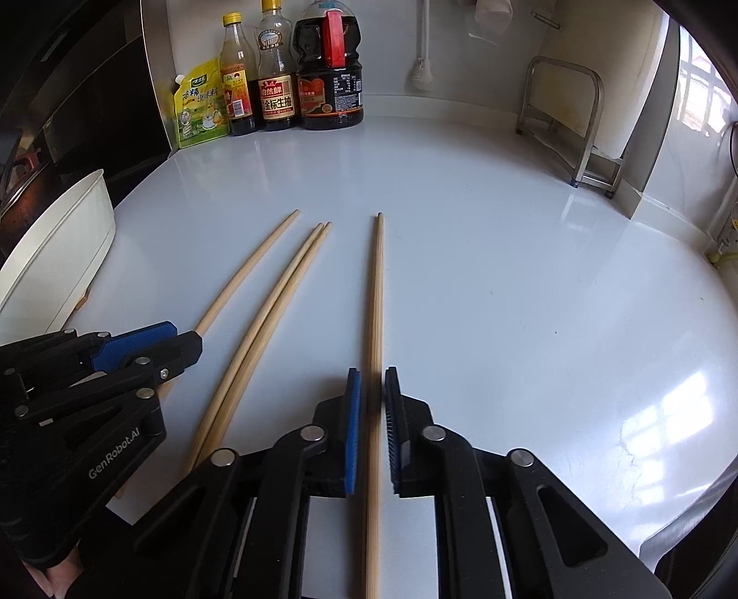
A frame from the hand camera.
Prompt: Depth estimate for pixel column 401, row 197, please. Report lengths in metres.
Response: 0.226 m

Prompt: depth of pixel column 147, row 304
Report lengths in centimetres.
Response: 16.2 cm

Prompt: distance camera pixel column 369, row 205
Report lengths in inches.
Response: 8.6 in

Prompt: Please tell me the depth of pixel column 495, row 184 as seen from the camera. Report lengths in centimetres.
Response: 24.8 cm

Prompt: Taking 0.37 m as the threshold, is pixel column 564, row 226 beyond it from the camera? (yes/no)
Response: no

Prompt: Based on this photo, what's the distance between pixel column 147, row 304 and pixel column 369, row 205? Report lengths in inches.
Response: 7.6 in

